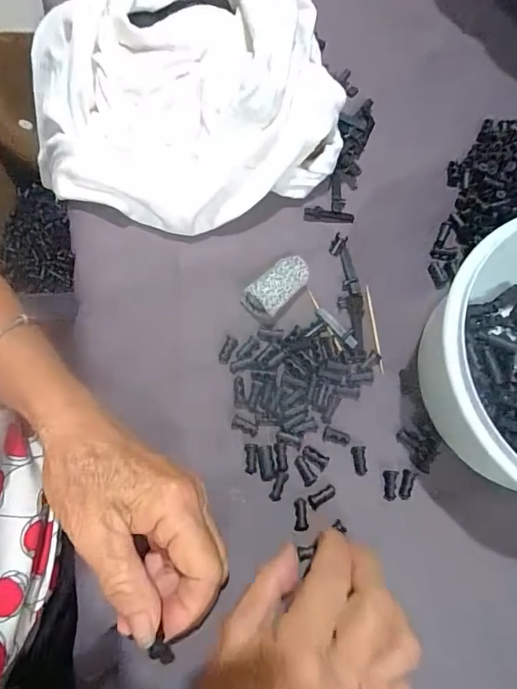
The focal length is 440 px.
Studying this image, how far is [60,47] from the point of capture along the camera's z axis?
32.7cm

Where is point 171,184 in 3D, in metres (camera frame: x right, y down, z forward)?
(-0.056, -0.103, 0.290)

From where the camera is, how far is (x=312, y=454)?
0.272 m

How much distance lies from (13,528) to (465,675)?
1.128 feet

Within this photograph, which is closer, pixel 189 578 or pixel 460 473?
pixel 189 578

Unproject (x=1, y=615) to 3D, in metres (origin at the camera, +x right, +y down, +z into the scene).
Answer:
(-0.155, 0.163, 0.260)

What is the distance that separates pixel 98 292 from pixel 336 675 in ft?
0.826

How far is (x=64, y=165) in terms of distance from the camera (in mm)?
305

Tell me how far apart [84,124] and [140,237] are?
83mm

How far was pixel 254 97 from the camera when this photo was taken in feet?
0.884

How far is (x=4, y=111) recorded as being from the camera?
70.1 centimetres

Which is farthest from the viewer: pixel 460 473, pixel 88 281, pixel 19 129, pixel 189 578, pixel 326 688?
pixel 19 129

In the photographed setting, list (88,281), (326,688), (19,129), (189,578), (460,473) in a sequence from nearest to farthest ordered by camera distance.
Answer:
(326,688) → (189,578) → (460,473) → (88,281) → (19,129)

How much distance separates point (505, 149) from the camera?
0.323 m

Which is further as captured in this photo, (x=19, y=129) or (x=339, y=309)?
(x=19, y=129)

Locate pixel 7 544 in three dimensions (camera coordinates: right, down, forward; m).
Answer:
(-0.155, 0.123, 0.268)

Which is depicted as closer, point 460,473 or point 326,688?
point 326,688

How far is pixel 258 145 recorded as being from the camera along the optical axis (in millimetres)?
288

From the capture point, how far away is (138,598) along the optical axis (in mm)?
202

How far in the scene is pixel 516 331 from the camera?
0.296m

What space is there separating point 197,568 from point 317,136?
0.880ft

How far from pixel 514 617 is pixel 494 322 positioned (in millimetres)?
245

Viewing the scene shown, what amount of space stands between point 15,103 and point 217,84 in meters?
0.560
